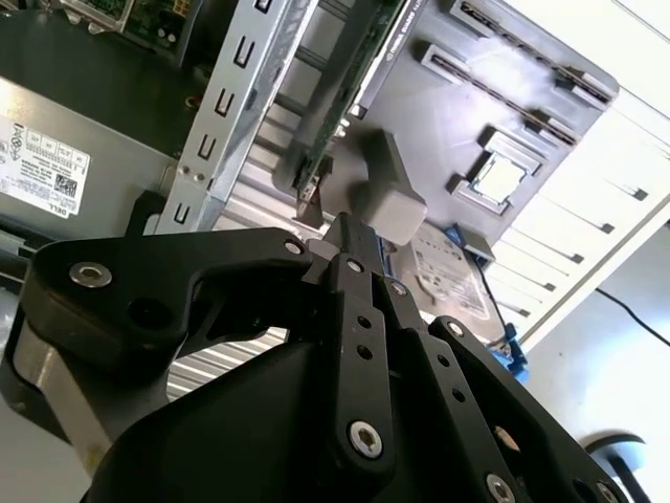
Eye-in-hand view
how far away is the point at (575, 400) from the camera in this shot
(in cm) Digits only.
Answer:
172.0
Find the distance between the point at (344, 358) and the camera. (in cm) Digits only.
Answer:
7.6
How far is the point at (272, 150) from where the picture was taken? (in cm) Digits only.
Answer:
36.2
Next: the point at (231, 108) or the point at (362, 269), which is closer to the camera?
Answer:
point at (362, 269)
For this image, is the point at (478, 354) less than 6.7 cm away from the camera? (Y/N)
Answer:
N
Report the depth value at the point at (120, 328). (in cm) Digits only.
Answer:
6.4
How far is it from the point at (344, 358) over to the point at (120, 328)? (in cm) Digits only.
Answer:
3.8
